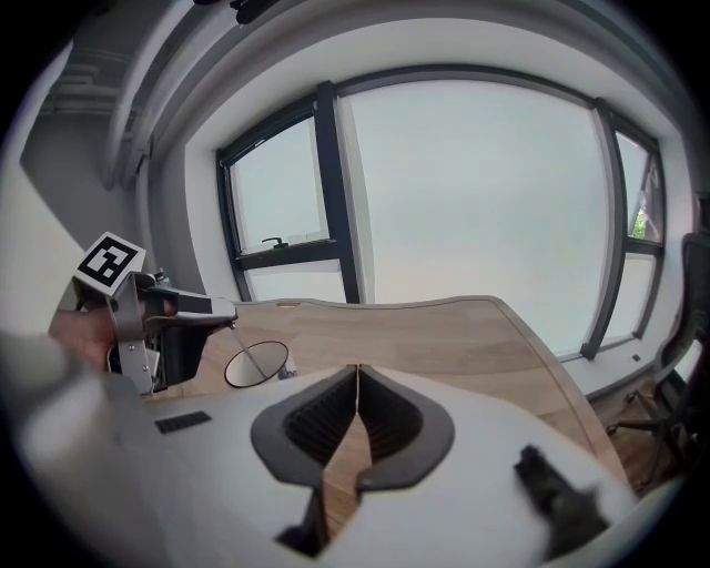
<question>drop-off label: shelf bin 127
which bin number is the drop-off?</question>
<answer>Bin 127</answer>
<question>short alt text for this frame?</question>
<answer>Gripper over a wooden desk by windows</answer>
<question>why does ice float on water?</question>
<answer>Ice is less dense than liquid water, so it floats.</answer>
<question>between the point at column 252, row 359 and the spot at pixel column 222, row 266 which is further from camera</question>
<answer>The spot at pixel column 222, row 266.</answer>
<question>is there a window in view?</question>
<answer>Yes, there is</answer>
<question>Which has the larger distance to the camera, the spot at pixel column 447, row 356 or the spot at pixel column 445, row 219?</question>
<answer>The spot at pixel column 445, row 219.</answer>
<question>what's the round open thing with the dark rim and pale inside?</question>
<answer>A cup</answer>
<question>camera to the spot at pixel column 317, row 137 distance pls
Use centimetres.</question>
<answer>64.9 centimeters.</answer>
